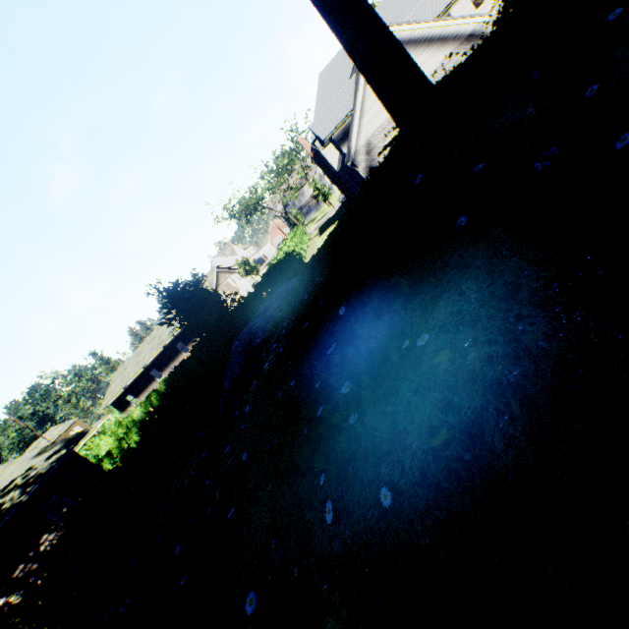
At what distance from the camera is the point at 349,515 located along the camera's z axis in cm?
131

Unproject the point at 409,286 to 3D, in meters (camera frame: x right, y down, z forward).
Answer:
(0.52, -0.15, 1.71)

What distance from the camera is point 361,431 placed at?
152 centimetres

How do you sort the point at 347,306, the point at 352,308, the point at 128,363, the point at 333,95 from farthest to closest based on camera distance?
the point at 128,363 > the point at 333,95 > the point at 347,306 > the point at 352,308

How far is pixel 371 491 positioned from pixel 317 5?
6622 millimetres

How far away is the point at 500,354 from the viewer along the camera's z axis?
1076mm

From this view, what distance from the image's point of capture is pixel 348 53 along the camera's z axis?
5.24 meters

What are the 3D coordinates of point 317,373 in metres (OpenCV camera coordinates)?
(0.02, 0.42, 2.22)

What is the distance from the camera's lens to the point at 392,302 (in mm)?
1754

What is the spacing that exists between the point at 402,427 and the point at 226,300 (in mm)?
11338

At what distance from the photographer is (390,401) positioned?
1449 millimetres

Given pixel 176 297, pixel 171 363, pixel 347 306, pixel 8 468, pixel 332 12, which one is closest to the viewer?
pixel 347 306

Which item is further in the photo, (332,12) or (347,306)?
(332,12)

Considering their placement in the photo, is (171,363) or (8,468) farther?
(171,363)

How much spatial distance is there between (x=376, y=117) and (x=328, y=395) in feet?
73.3

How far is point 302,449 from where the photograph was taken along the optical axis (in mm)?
1764

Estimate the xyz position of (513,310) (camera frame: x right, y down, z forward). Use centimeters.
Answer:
(71, -2, 113)

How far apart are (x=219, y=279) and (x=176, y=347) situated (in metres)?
9.22

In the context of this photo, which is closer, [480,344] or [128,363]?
[480,344]

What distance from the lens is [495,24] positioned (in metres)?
6.60

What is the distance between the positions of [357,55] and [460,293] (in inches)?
218

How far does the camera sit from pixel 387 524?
1.12m

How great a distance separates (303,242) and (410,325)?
129 ft
